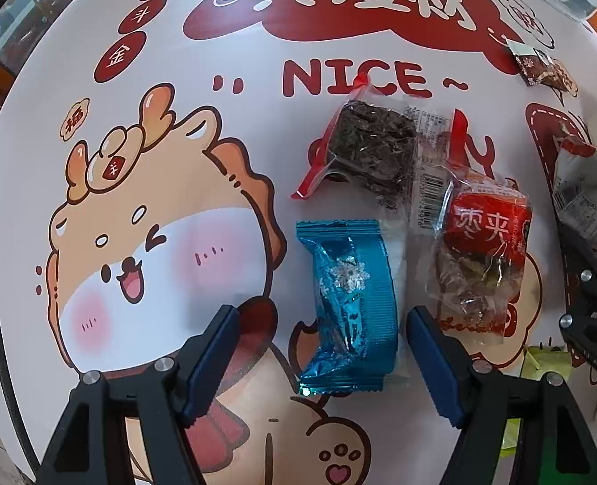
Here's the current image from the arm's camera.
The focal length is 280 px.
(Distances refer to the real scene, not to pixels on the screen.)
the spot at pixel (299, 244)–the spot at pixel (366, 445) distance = 0.109 metres
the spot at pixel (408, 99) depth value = 0.135 metres
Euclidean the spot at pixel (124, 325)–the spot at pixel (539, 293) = 0.238 metres
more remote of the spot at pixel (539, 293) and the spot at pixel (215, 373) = The spot at pixel (539, 293)
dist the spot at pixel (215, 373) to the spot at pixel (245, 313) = 0.039 metres
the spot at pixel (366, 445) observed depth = 0.109 metres
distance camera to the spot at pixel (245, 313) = 0.122 metres
